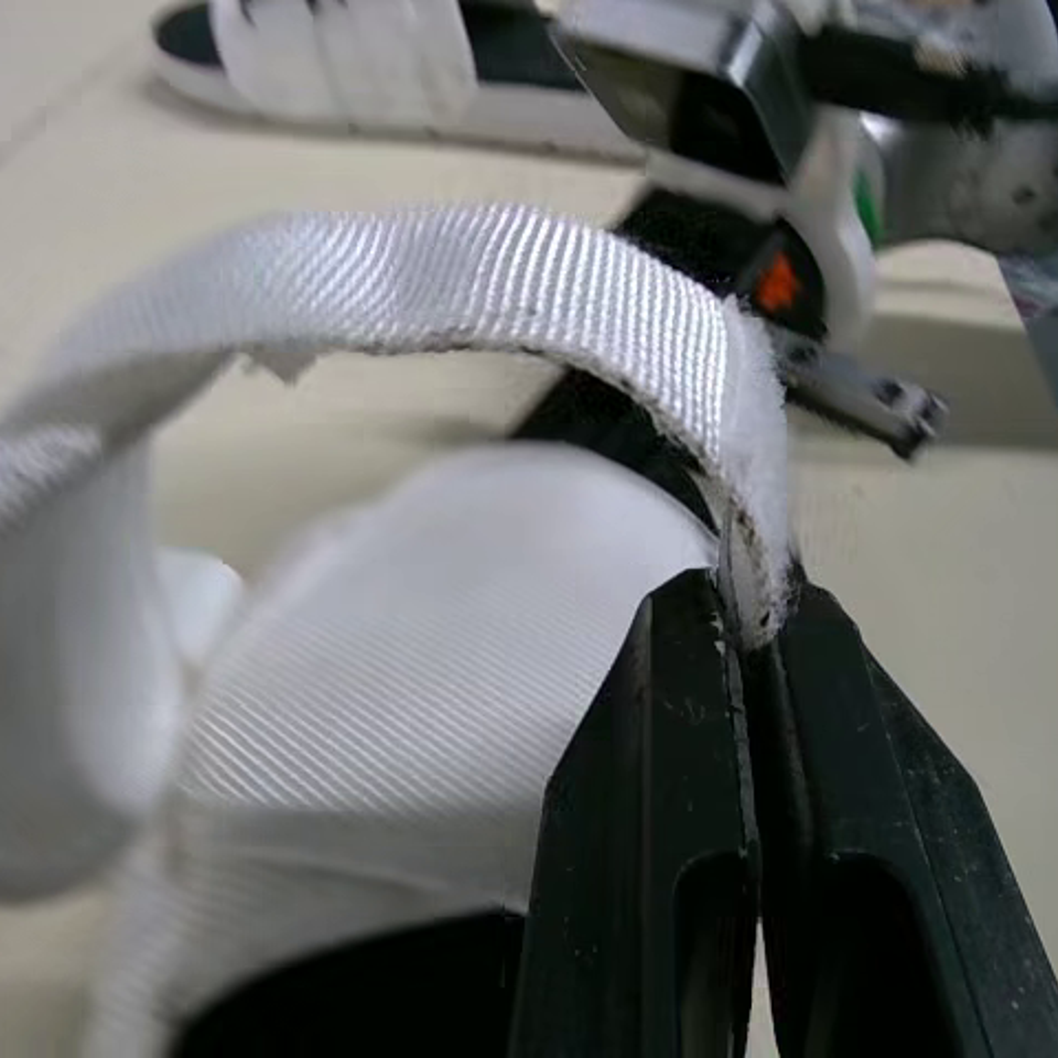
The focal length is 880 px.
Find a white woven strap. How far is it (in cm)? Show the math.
Pixel: (373, 65)
Endpoints: (223, 63), (472, 63)
Size in pixels = 472 - 223 = 249 px
Actual size ≈ 10.2 cm
Depth = focal length · actual size / size in pixels = 880 · 10.2 / 249 = 36.0 cm
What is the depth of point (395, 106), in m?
0.35
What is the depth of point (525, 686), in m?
0.10
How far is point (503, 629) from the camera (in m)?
0.11
